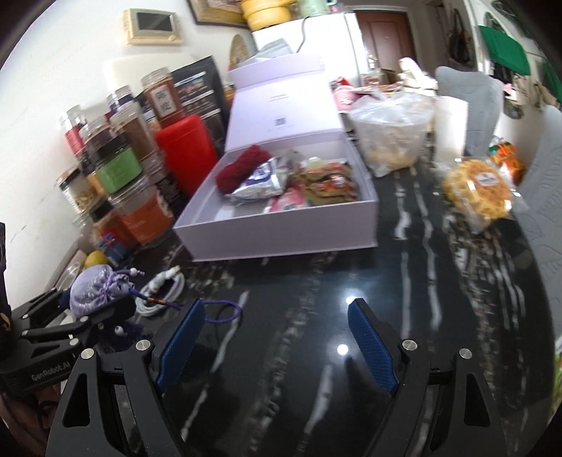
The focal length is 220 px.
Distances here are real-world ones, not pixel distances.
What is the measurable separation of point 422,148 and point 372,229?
0.304 meters

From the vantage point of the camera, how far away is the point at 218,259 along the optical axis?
26.3 centimetres

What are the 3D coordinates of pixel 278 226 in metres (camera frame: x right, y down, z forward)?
(0.002, -0.013, 0.214)

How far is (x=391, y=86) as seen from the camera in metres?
0.377

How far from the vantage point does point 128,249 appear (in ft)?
1.042

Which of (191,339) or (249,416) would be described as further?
(249,416)

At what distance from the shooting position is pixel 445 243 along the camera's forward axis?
0.188 m

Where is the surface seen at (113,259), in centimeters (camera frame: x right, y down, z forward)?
(-27.2, 3.2, 28.6)

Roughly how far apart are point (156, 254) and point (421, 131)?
46.0cm

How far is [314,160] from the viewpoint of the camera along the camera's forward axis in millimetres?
328

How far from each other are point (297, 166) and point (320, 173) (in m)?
0.048

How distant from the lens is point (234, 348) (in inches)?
6.89

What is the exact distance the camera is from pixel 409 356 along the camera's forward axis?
0.063 m

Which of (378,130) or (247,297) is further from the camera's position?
(378,130)

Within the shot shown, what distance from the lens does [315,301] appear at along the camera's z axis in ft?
0.625

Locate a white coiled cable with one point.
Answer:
(163, 290)

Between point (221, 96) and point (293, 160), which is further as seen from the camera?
point (221, 96)
